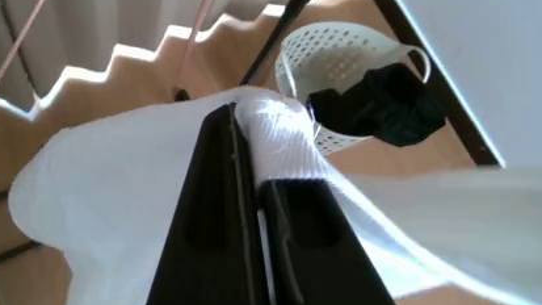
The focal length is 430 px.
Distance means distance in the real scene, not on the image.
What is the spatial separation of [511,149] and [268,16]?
0.986 metres

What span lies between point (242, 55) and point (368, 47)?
43.5cm

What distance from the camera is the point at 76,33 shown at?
1104 mm

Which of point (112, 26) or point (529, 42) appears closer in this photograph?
point (112, 26)

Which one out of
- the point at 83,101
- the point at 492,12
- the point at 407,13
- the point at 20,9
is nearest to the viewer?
the point at 20,9

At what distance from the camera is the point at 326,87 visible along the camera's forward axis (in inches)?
62.80

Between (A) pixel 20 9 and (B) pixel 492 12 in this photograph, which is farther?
(B) pixel 492 12

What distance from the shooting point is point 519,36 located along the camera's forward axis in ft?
4.778

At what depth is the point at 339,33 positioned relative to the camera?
1.375 meters

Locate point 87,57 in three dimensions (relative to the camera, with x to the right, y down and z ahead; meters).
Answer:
(-0.557, -0.289, 1.223)

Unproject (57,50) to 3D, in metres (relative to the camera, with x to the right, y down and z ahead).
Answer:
(-0.616, -0.293, 1.149)

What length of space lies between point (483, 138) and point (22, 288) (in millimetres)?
1625

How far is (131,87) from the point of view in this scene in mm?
1362

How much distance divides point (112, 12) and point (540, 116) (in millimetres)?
1384

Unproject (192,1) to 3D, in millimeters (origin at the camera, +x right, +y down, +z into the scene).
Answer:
(-251, -476, 1314)

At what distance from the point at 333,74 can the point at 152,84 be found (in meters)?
0.635

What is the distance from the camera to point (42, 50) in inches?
42.41

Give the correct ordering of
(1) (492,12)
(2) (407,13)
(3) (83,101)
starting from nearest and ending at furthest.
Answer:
(3) (83,101) < (1) (492,12) < (2) (407,13)

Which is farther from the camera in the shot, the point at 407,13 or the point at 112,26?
the point at 407,13

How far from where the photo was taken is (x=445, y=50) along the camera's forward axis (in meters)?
1.690

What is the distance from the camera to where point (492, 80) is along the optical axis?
1587 millimetres

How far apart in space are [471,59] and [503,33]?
15.0 centimetres

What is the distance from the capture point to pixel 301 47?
54.78 inches
